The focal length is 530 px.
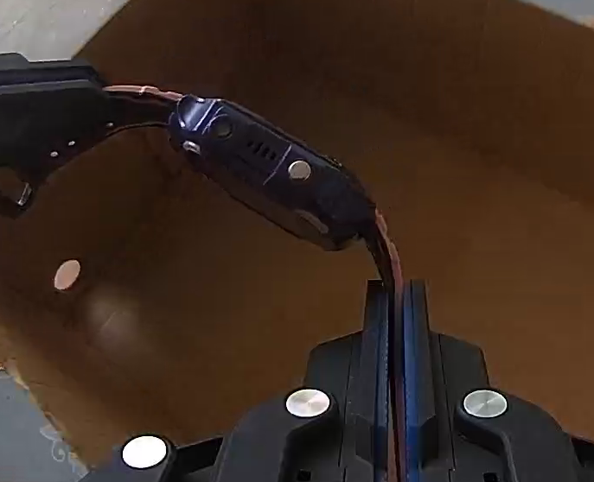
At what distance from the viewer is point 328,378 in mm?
92

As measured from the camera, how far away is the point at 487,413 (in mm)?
74

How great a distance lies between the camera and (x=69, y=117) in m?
0.152

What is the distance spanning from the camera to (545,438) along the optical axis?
67 millimetres

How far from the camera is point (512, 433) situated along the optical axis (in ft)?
0.227

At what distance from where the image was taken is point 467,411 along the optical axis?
7.6cm

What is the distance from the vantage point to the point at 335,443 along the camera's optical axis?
77 mm

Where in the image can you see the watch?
[269, 177]

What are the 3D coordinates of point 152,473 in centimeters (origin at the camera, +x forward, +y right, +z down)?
(6.9, -2.1, 3.3)

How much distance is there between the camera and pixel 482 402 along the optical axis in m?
0.077
